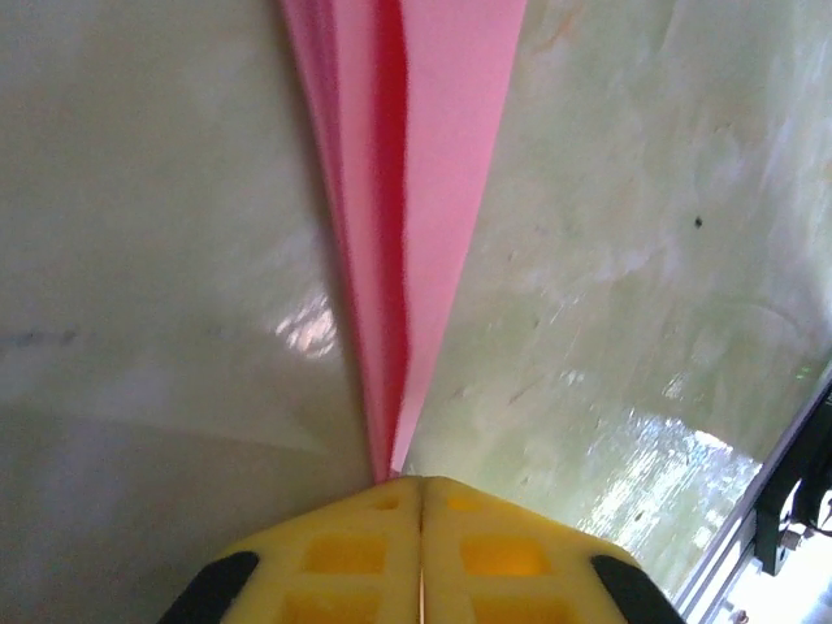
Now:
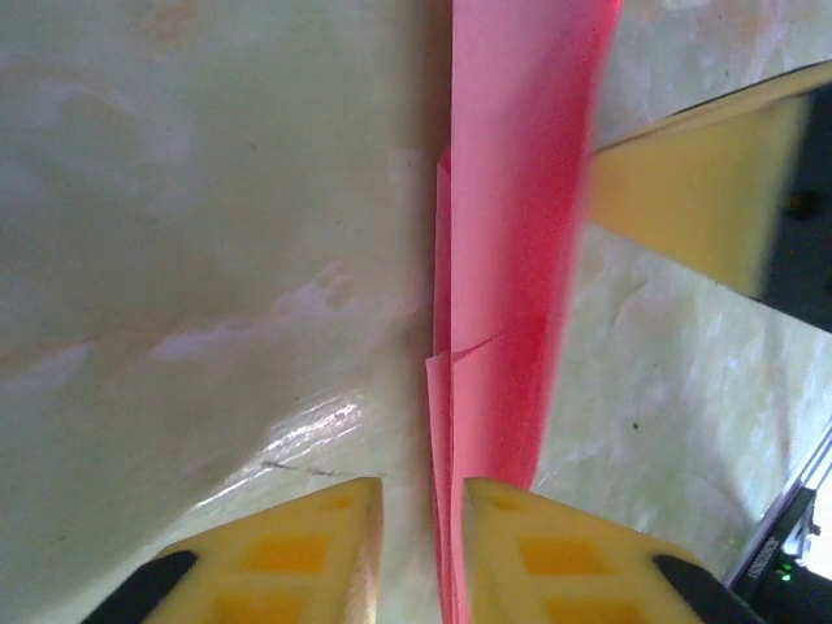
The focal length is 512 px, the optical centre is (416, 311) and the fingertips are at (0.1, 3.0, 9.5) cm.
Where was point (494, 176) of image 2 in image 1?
out of view
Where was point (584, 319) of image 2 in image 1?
[609, 21]
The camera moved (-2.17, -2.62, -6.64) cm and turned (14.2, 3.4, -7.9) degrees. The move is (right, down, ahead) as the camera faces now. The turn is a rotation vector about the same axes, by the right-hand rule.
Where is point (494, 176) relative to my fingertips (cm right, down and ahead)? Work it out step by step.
In image 1: out of view, so can't triangulate
Estimated depth ≈ 13.4 cm
Right of the camera = (x − centre x) × depth ÷ focal length = (494 − 416) × 13.4 ÷ 512 = 2.0 cm
Down from the camera = (y − centre y) × depth ÷ focal length = (176 − 311) × 13.4 ÷ 512 = -3.5 cm
From the fingertips = (right, down, depth) − fingertips = (2.0, -3.5, 13.4) − (0.1, 3.0, 9.5) = (1.9, -6.5, 3.9) cm
If I closed now, would that point be between the fingertips? no
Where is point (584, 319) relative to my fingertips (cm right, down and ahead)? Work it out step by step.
In image 1: (609, 21)
Lens distortion: small
Without the rotation = (609, 21) rotated by (-14.2, -3.4, 7.9) degrees = (585, 197)
Parallax in y = 197 − 319 = -122 px
Pixels from centre = 197 − 311 = -114 px
Depth = (focal length × move down − pixels from centre × move ahead) ÷ parallax = (512 × (-2.62) − (-114) × (-6.64)) ÷ (-122) = (-1341.44 − 756.96) ÷ (-122) = -2098.4 ÷ (-122) = 17.2 cm
Right of the camera = (x − centre x) × depth ÷ focal length = (584 − 416) × 17.2 ÷ 512 = 5.6 cm
Down from the camera = (y − centre y) × depth ÷ focal length = (319 − 311) × 17.2 ÷ 512 = 0.3 cm
From the fingertips = (right, down, depth) − fingertips = (5.6, 0.3, 17.2) − (0.1, 3.0, 9.5) = (5.5, -2.7, 7.7) cm
If I closed now, would that point be between the fingertips? no
